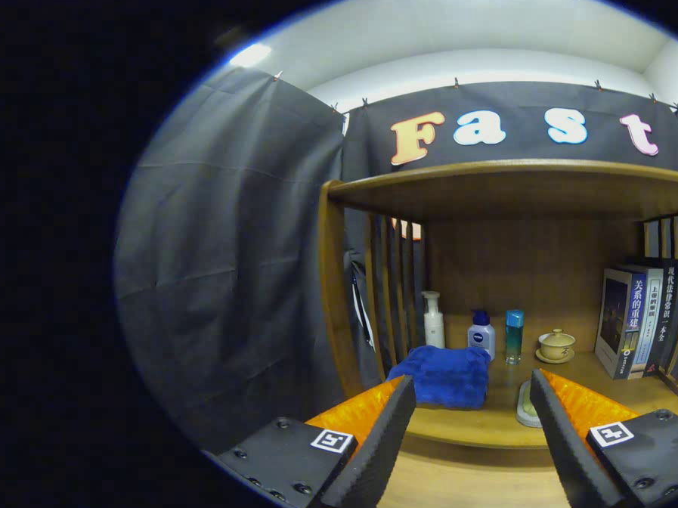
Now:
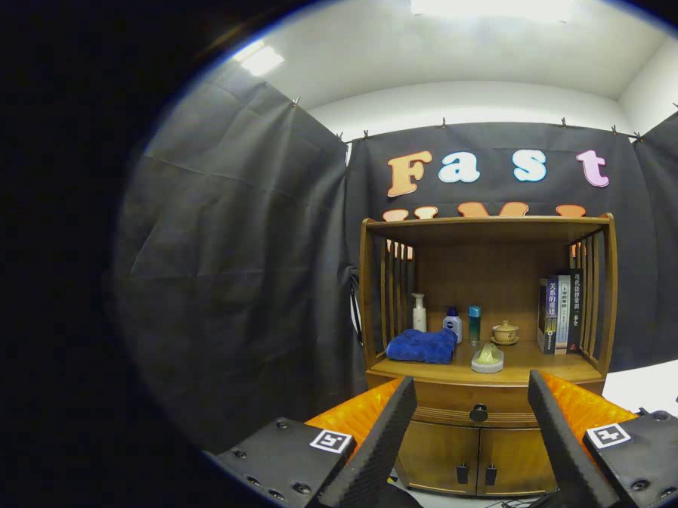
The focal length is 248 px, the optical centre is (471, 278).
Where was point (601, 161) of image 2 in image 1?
[647, 127]
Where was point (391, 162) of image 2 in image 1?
[394, 127]
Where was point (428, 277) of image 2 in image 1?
[444, 267]
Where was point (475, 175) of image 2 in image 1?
[500, 135]
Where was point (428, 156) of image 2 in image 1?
[440, 118]
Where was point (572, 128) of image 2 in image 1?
[608, 91]
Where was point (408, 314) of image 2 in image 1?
[417, 322]
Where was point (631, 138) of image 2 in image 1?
[672, 108]
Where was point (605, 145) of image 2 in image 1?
[647, 111]
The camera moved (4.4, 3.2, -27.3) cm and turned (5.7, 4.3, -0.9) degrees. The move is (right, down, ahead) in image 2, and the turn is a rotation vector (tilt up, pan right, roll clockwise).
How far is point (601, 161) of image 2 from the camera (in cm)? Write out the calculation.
Match in image 1: (647, 127)
Lens distortion: too large to triangulate
Depth ≈ 116.7 cm
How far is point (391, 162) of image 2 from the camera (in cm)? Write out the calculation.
Match in image 1: (394, 127)
Lens distortion: too large to triangulate
Depth ≈ 138.5 cm
